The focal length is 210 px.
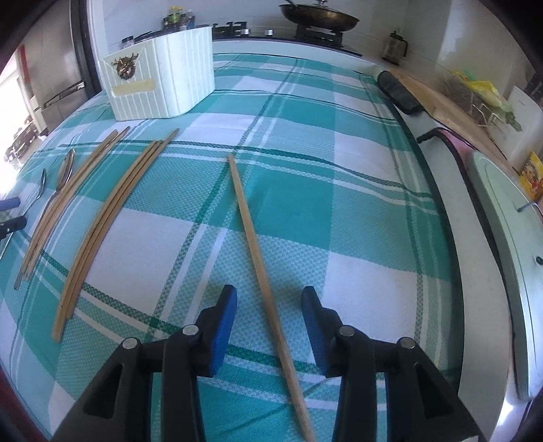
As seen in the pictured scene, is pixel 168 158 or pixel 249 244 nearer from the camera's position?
pixel 249 244

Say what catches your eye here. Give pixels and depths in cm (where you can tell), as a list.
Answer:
- holder (159, 78): 18.0 cm
- pan (318, 17)
- pale green lid (502, 238)
- black roll (400, 91): 25.2 cm
- single chopstick (262, 276): 13.1 cm

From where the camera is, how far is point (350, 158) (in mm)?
200

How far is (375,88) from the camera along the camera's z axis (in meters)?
0.373

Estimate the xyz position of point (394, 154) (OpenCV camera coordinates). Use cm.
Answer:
(15.9, -10.1, 21.3)

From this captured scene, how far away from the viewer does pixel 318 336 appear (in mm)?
82

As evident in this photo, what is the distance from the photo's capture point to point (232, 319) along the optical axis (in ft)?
0.350

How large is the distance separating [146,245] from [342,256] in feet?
0.475

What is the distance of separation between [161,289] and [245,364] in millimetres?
72

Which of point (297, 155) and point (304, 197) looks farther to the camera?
point (297, 155)

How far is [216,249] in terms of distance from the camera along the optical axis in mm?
141

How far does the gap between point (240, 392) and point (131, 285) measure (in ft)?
0.332

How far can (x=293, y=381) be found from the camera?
0.097m

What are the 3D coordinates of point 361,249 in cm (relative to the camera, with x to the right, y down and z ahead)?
(6.9, 1.1, 14.4)

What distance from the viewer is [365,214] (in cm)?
16.1

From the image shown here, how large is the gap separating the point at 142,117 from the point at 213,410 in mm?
356

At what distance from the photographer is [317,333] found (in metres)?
0.084
